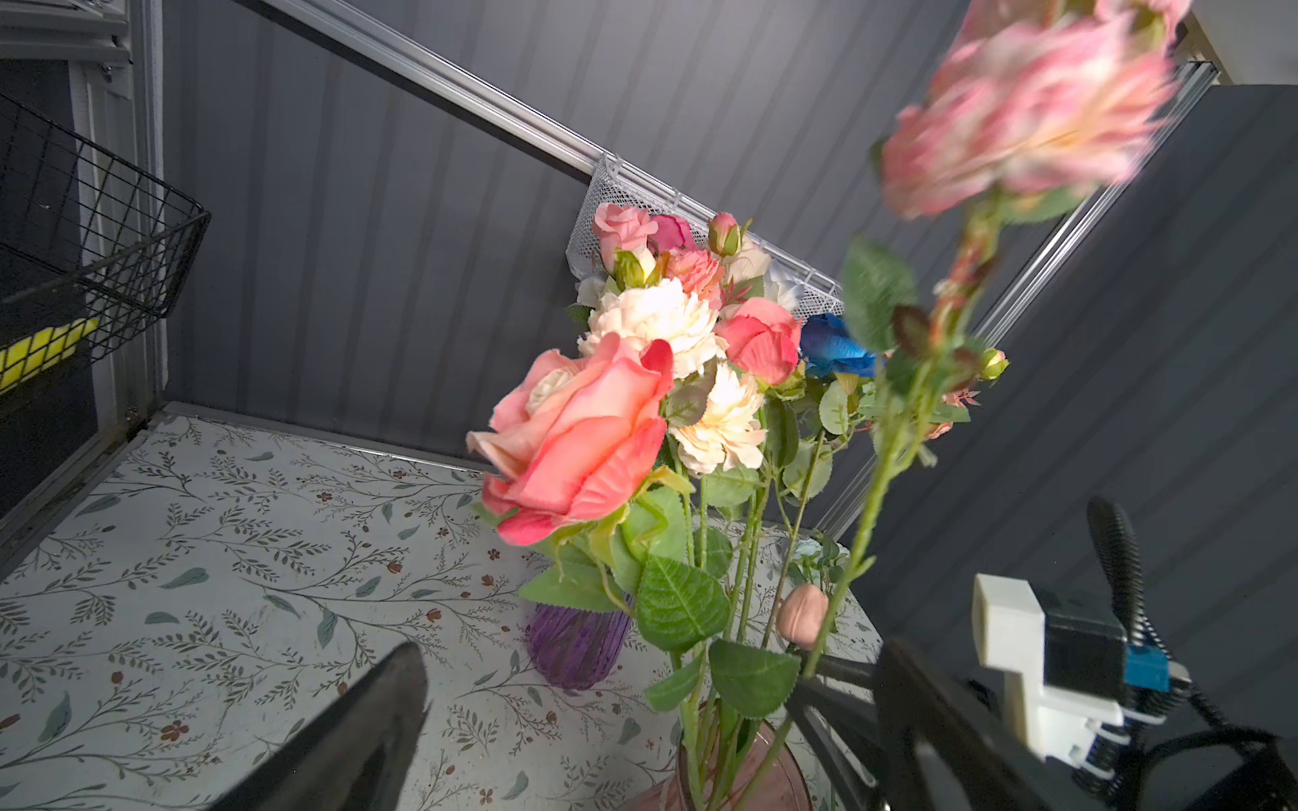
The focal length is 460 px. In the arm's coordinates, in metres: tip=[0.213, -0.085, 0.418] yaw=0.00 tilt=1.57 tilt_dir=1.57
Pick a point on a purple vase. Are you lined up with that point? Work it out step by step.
Purple vase: pixel (574, 640)
Spot straight below the gripper: below the image
Offset right in the image ~ 0.072 m
Offset up in the image ~ 0.262 m
Image right, in the arm's axes = (cos(yaw), sin(yaw)) = (cos(0.00), sin(0.00)) = (1.000, 0.000)
Image up, in the arm's axes = (-sin(yaw), cos(yaw)) = (0.000, 1.000)
Move = offset right * image right + offset up * image up = 0.072 * (1.000, 0.000) + 0.262 * (0.000, 1.000) = (0.072, 0.262) m
Goal = tip + move = (0.213, -0.085) + (0.072, 0.262) = (0.285, 0.177) m
Distance to move = sqrt(0.072**2 + 0.262**2) = 0.272 m
Lined up (within 0.02 m)? 0.272 >= 0.02, so no
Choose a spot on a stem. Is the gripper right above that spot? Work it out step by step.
Stem: pixel (813, 451)
Spot straight below the gripper: below the image
Offset right in the image ~ 0.151 m
Offset up in the image ~ 0.221 m
Image right, in the arm's axes = (cos(yaw), sin(yaw)) = (cos(0.00), sin(0.00)) = (1.000, 0.000)
Image up, in the arm's axes = (-sin(yaw), cos(yaw)) = (0.000, 1.000)
Move = offset right * image right + offset up * image up = 0.151 * (1.000, 0.000) + 0.221 * (0.000, 1.000) = (0.151, 0.221) m
Goal = tip + move = (0.213, -0.085) + (0.151, 0.221) = (0.364, 0.136) m
Distance to move = sqrt(0.151**2 + 0.221**2) = 0.268 m
Lined up (within 0.02 m)? 0.268 >= 0.02, so no
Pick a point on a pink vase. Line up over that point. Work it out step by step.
Pink vase: pixel (777, 778)
Spot straight below the gripper: below the image
Offset right in the image ~ 0.200 m
Offset up in the image ~ 0.112 m
Image right, in the arm's axes = (cos(yaw), sin(yaw)) = (cos(0.00), sin(0.00)) = (1.000, 0.000)
Image up, in the arm's axes = (-sin(yaw), cos(yaw)) = (0.000, 1.000)
Move = offset right * image right + offset up * image up = 0.200 * (1.000, 0.000) + 0.112 * (0.000, 1.000) = (0.200, 0.112) m
Goal = tip + move = (0.213, -0.085) + (0.200, 0.112) = (0.413, 0.027) m
Distance to move = sqrt(0.200**2 + 0.112**2) = 0.229 m
Lined up already (within 0.02 m)? 0.229 >= 0.02, so no
